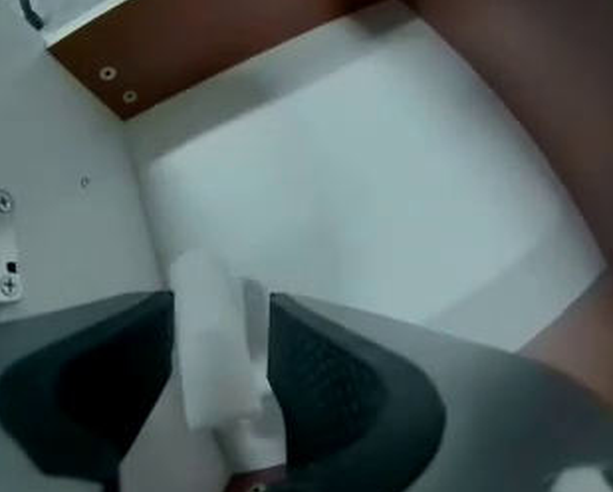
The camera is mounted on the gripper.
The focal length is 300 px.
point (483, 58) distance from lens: 19.3 cm
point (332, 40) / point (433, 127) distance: 10.8 cm
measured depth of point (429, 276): 20.1 cm
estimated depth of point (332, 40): 21.4 cm
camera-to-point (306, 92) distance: 21.2 cm
